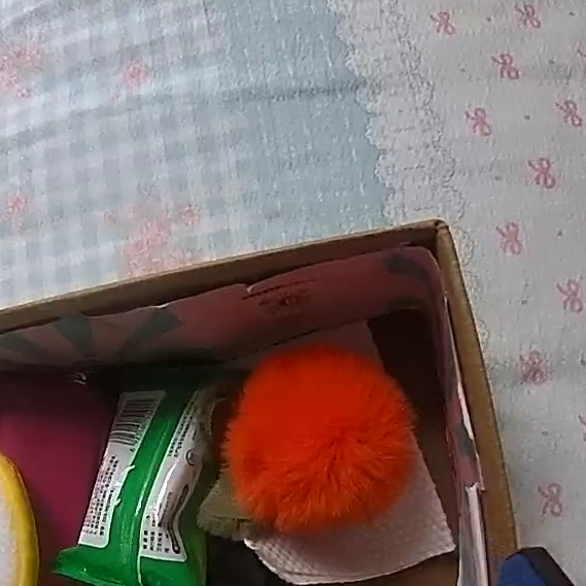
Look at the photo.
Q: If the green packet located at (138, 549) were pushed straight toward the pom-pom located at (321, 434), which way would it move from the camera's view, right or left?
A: right
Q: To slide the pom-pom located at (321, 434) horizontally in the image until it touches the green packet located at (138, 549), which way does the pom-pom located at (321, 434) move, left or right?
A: left
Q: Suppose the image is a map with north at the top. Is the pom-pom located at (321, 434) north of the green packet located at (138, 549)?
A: yes
